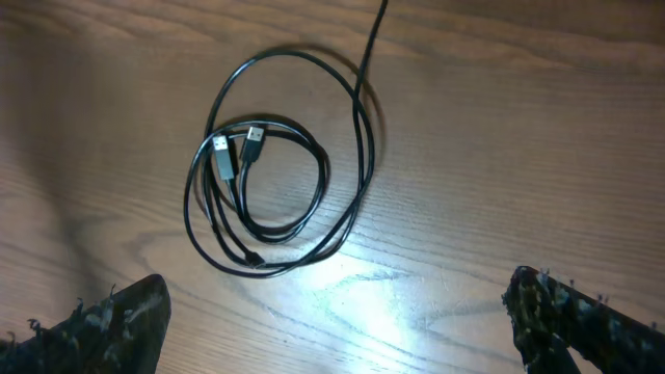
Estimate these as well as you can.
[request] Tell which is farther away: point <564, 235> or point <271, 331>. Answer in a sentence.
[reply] Between point <564, 235> and point <271, 331>, the object deeper in the scene is point <271, 331>.
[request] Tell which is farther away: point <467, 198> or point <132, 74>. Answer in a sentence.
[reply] Between point <467, 198> and point <132, 74>, the object deeper in the scene is point <132, 74>.
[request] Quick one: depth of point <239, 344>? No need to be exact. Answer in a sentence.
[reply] Point <239, 344> sits 346 millimeters from the camera.
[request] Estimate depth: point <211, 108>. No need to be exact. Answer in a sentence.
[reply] Along the camera's viewing axis, point <211, 108> is 310 millimeters out.
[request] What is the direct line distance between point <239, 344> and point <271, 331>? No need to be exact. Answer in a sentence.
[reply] The distance separating point <239, 344> and point <271, 331> is roughly 41 millimeters.
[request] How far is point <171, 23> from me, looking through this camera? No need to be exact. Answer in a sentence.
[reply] Point <171, 23> is at a depth of 308 millimeters.
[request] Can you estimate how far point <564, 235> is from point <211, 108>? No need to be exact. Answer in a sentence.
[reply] From point <211, 108> to point <564, 235> it is 316 millimeters.
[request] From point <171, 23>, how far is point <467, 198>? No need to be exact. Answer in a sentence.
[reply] The estimated distance from point <467, 198> to point <171, 23> is 305 millimeters.
